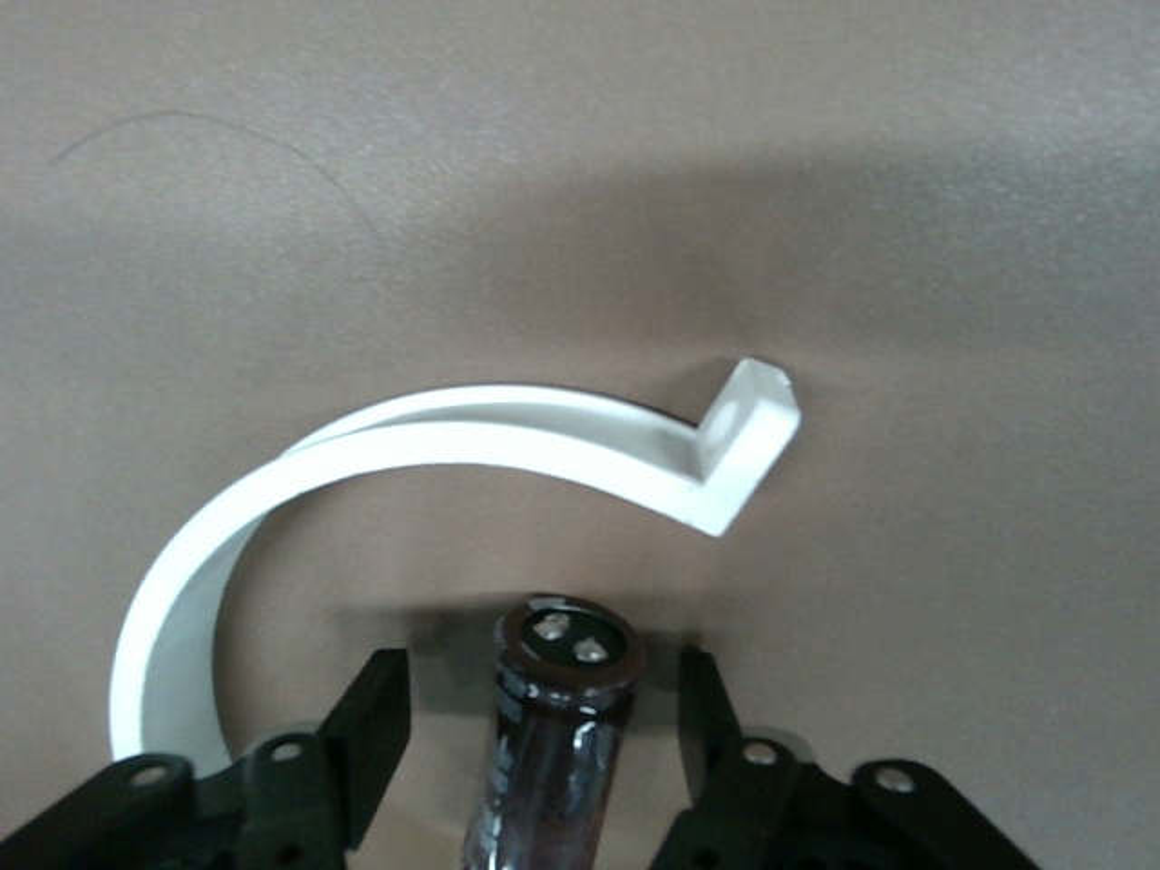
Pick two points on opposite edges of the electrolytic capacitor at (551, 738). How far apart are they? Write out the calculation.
True size ≈ 2.4 cm
Opposite edges: (495, 730), (619, 749)
Apparent size = √((619 - 495)² + (749 - 730)²) = 125 px
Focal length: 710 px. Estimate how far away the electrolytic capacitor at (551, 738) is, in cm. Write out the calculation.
Depth = focal length × true size / apparent size = 710 × 2.4 / 125 = 13.6 cm
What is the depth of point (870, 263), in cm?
12.6
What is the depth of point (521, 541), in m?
0.148
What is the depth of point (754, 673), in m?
0.154
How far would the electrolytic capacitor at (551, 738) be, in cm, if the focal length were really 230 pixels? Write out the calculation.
Depth = focal length × true size / apparent size = 230 × 2.4 / 125 = 4.4 cm
